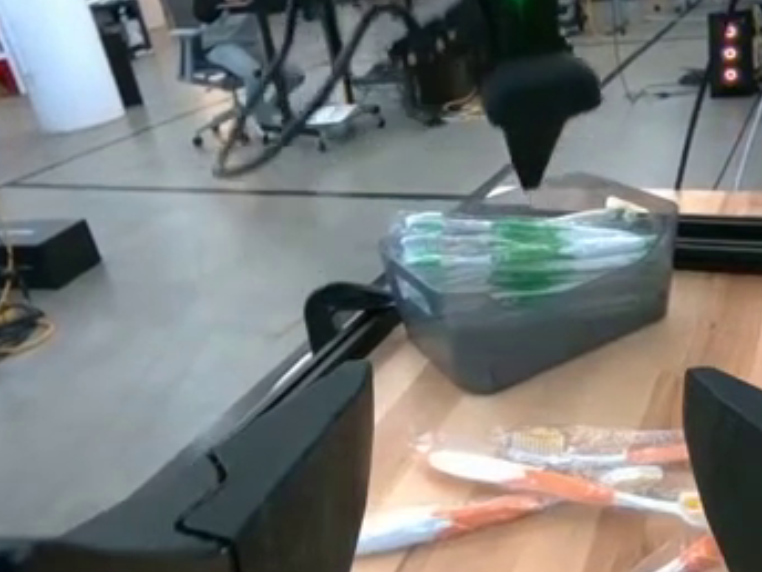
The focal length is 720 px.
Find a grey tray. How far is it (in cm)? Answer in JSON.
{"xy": [530, 313], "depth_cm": 48.4}
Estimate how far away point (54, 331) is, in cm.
264.6
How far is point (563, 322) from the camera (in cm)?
49.4
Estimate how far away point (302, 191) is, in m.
3.666
